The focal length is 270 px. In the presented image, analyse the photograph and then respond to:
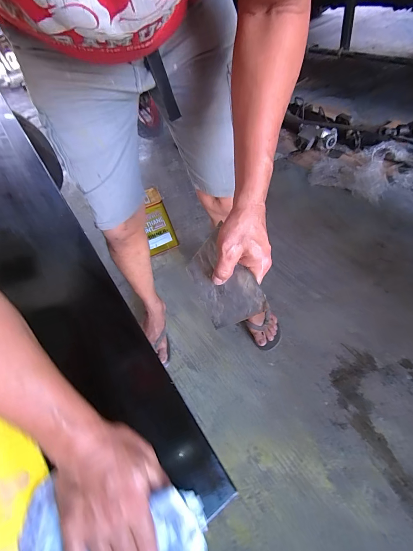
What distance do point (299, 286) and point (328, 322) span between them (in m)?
0.181

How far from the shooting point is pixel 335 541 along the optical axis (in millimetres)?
579

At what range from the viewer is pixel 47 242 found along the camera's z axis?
547 mm

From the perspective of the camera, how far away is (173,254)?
1.246 m

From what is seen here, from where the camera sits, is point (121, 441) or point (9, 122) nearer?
point (121, 441)

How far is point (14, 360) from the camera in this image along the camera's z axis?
261 mm

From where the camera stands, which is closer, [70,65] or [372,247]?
[70,65]

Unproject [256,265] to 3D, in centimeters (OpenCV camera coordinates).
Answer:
(6.7, -1.2, 34.4)

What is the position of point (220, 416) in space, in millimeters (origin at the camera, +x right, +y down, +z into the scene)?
(46, 416, 780)

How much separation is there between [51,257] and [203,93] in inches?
16.13

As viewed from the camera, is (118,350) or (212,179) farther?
(212,179)

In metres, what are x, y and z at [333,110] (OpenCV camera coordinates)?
(0.805, -1.039, 1.647)

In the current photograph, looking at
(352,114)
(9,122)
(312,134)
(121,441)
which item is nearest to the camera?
(121,441)

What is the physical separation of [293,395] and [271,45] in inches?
30.98

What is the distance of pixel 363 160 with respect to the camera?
134.0cm

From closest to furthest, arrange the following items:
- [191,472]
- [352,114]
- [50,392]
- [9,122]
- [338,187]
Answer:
[50,392] → [191,472] → [9,122] → [338,187] → [352,114]

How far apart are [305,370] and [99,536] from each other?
2.133 feet

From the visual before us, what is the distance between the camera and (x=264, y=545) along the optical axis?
1.983 feet

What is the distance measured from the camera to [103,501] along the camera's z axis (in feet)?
0.948

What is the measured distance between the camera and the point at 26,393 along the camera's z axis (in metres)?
0.263

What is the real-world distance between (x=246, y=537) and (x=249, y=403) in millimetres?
292

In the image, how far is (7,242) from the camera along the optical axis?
20.75 inches

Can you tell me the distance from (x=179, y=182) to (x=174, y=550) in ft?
5.117
